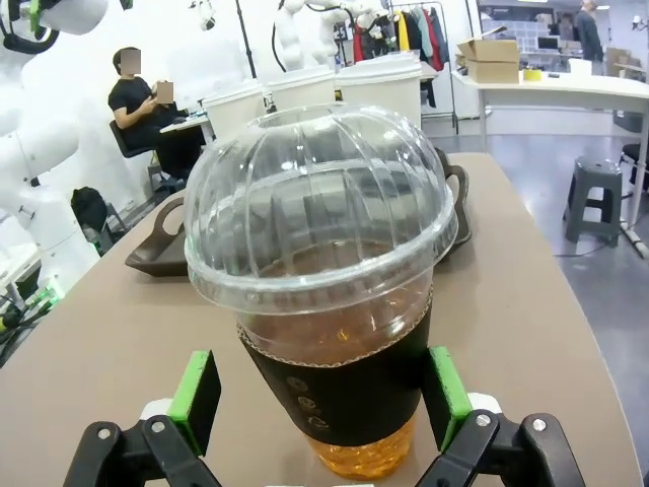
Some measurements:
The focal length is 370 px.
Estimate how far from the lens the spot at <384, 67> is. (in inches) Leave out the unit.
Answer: 12
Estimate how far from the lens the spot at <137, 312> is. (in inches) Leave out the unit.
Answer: 14
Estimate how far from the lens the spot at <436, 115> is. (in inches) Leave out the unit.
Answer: 153
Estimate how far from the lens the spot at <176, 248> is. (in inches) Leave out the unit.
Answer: 18
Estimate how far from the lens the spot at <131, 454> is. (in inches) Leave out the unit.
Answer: 3
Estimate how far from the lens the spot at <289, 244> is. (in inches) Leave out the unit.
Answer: 4
